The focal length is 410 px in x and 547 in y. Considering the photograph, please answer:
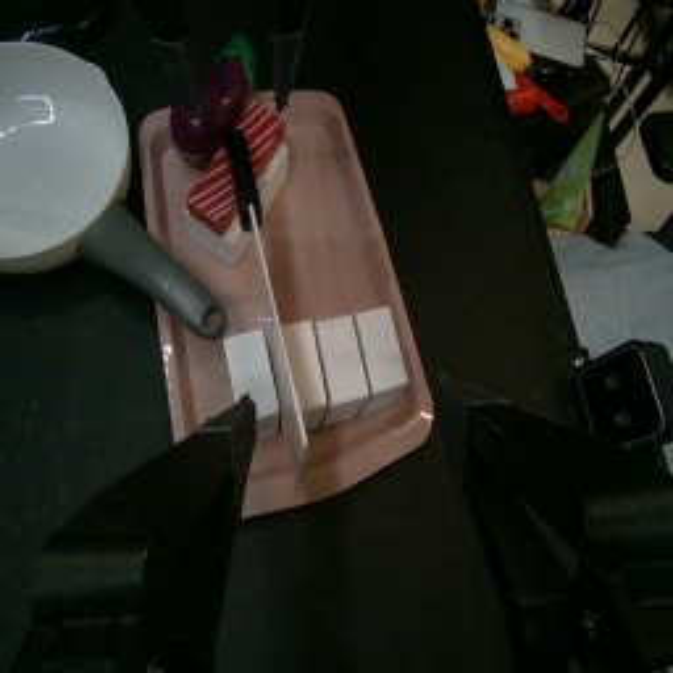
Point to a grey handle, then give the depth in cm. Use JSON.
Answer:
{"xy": [164, 264], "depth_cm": 23.1}

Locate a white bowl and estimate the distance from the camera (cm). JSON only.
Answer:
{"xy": [53, 153], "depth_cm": 26.2}

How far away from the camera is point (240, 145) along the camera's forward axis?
0.783 feet

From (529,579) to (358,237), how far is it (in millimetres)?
217

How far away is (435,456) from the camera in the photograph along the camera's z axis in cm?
25.9

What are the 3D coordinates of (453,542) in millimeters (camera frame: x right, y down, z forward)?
(69, 91, 246)

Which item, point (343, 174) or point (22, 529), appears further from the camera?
point (343, 174)

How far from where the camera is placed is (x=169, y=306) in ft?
0.749

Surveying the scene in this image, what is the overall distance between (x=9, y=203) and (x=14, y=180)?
13 mm

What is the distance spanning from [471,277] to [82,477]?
265mm

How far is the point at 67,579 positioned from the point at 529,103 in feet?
2.358

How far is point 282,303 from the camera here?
269mm

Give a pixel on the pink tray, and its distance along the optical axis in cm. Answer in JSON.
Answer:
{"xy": [369, 237], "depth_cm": 29.1}

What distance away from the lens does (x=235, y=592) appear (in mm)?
218

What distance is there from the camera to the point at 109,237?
229 millimetres

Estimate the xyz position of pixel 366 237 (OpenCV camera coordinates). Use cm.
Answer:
(2.0, -5.4, 29.2)

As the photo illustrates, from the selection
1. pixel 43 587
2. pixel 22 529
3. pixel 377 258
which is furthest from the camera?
pixel 377 258

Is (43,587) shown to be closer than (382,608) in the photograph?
Yes

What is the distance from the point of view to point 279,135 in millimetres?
271

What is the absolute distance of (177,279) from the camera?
0.228 meters
